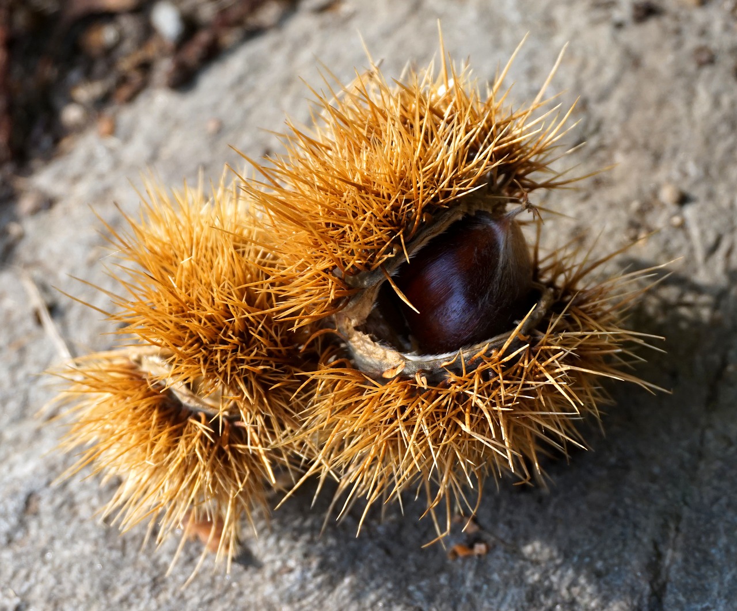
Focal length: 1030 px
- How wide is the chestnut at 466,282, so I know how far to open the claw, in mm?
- 26 mm
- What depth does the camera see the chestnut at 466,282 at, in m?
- 0.173 m
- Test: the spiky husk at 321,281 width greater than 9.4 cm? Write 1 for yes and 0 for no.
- 0
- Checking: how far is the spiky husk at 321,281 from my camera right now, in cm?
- 17.2 cm
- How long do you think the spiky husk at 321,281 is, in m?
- 0.098 m
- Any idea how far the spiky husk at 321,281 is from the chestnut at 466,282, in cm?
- 2.4 cm
